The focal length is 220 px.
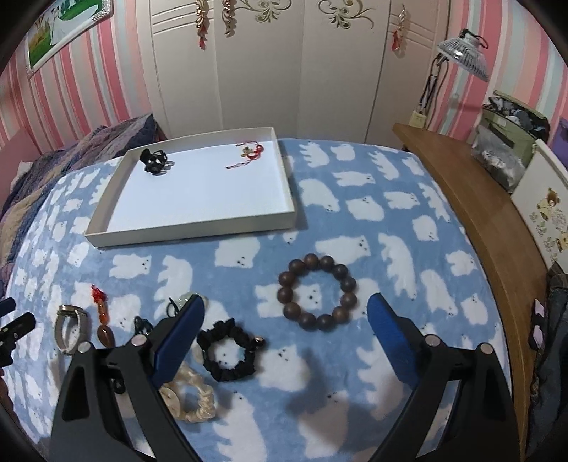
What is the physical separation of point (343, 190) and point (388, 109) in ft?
3.263

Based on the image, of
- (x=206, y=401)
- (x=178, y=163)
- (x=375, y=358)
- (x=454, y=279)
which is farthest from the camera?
(x=178, y=163)

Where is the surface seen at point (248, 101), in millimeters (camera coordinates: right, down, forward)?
(-182, -667, 940)

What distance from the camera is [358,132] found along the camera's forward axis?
1.094m

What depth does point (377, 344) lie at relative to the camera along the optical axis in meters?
0.208

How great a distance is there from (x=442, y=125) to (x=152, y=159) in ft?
4.527

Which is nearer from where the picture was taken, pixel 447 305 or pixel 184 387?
pixel 184 387

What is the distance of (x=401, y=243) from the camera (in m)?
0.289

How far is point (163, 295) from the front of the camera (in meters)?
0.233

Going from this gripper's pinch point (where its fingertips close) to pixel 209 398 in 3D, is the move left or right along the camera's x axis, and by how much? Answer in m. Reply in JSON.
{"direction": "left", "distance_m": 0.069}

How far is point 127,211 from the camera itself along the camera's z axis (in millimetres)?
309

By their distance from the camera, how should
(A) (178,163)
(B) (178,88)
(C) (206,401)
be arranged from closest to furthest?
(C) (206,401)
(A) (178,163)
(B) (178,88)

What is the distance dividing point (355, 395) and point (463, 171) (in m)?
0.620

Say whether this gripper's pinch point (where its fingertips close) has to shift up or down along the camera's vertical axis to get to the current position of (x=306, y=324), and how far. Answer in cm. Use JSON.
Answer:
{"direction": "down", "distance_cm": 5.7}

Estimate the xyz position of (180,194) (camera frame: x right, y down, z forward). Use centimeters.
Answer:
(-17.5, -6.7, 33.4)

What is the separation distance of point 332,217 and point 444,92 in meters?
1.242

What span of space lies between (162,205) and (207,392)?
0.284 metres

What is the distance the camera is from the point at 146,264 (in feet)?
0.836

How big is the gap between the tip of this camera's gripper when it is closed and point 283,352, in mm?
115

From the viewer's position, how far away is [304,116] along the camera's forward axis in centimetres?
102.9

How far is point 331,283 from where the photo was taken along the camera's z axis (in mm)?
256

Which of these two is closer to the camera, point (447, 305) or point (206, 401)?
point (206, 401)

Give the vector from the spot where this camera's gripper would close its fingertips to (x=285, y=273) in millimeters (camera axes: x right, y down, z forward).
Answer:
(0, 8, 119)

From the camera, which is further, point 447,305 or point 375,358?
point 447,305

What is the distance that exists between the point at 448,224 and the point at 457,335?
7.96 inches

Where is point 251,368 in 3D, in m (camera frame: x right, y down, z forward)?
(-0.032, 0.129, 0.183)

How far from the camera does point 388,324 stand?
0.085 metres
